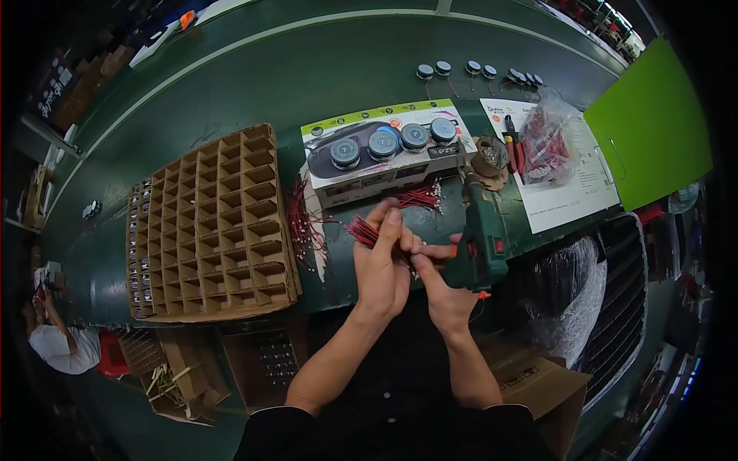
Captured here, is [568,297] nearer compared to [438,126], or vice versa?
[438,126]

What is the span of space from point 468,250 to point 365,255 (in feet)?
0.400

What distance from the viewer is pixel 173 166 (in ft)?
1.240

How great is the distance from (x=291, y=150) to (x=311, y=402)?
492mm

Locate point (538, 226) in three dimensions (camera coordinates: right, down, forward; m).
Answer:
(0.417, -0.012, 0.438)

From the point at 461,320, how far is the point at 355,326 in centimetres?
14.2

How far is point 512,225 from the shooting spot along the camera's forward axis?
44.2cm

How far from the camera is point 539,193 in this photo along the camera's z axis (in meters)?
0.451

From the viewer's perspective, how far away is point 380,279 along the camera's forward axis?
269 mm

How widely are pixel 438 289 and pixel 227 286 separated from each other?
0.318 m

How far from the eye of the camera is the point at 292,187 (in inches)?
17.89

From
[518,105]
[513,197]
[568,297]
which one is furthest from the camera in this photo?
[568,297]

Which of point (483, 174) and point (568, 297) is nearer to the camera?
point (483, 174)

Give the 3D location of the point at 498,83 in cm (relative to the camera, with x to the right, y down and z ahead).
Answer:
(42.2, -45.5, 52.5)

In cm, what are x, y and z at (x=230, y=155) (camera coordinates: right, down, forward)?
(-25.0, -14.6, 38.6)

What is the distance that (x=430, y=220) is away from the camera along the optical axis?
447 millimetres

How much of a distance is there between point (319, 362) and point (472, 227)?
0.281m

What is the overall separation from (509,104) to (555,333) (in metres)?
0.761

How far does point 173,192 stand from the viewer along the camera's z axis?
36.6 cm

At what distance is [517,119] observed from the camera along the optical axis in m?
0.481

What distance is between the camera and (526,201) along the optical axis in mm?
449

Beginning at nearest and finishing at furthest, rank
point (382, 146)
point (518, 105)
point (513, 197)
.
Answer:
point (382, 146) < point (513, 197) < point (518, 105)
